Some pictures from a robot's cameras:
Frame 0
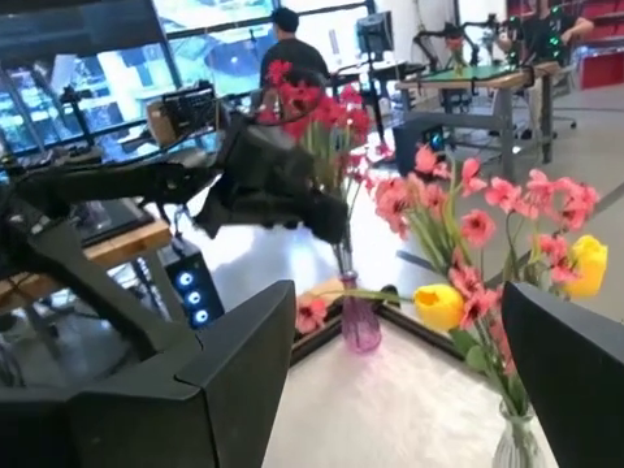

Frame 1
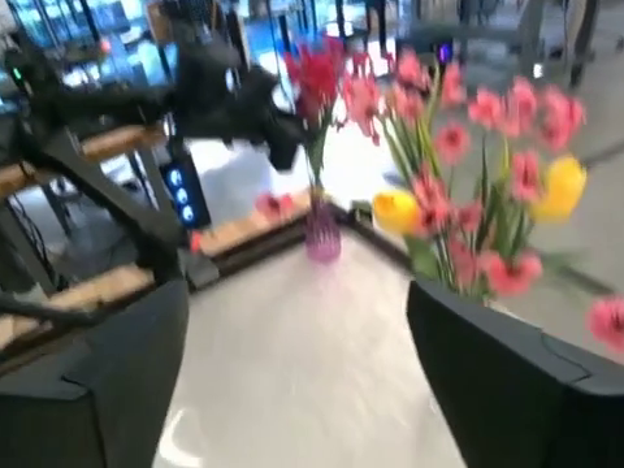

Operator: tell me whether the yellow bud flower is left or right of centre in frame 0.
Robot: right
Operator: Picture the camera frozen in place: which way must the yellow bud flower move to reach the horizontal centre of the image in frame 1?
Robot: left
